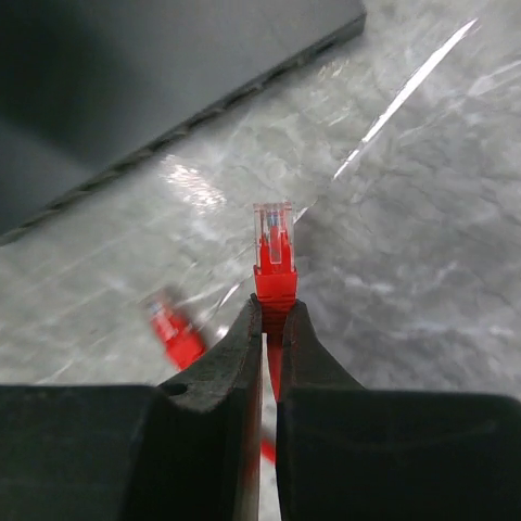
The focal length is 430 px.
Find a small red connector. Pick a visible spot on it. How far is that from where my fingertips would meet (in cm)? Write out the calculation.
Where the fingertips would meet: pixel (276, 311), depth ≈ 14.9 cm
Small red connector: pixel (275, 268), depth ≈ 13.5 cm
Ahead = object depth - fingertip depth = 13.5 - 14.9 = -1.4 cm
Right of the fingertips ≈ 0.0 cm
Down from the fingertips ≈ -1.5 cm
Total distance = √(ahead² + right² + down²) = √((-1.4)² + 0.0² + (-1.5)²) = 2.1 cm
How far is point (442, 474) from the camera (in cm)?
3.0
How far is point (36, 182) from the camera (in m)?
0.14
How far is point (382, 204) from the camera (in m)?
0.15
